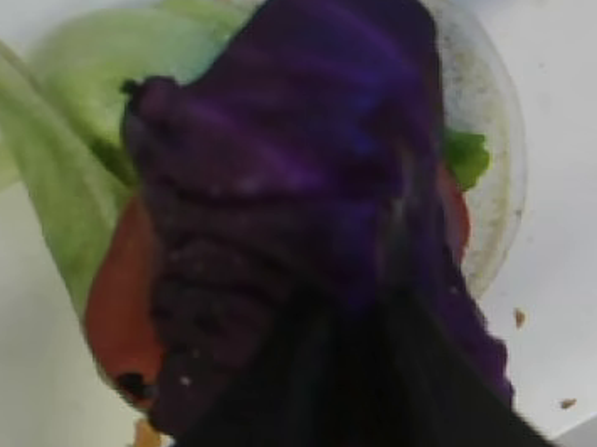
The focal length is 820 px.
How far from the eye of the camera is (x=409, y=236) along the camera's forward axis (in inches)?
4.71

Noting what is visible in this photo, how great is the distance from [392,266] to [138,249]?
0.197ft

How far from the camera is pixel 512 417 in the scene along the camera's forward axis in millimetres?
82

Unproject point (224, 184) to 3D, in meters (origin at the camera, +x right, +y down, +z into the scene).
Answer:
(-0.010, -0.006, 0.117)

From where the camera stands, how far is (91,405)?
215mm

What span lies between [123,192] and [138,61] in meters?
0.027

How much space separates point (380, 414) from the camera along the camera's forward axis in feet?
0.344

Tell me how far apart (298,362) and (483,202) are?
0.105 metres

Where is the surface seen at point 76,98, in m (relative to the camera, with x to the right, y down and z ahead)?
(-0.043, -0.024, 0.162)

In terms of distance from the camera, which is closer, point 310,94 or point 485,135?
point 310,94

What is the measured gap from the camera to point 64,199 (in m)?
0.175

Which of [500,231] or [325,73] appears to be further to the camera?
[500,231]

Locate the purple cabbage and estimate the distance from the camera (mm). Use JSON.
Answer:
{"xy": [300, 131], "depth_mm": 115}

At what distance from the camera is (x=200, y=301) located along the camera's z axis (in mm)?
125

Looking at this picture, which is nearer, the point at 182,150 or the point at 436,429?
the point at 436,429

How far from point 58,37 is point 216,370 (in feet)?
0.259

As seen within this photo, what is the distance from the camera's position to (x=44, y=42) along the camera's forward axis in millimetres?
179

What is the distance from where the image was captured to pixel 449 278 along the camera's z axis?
0.130 meters
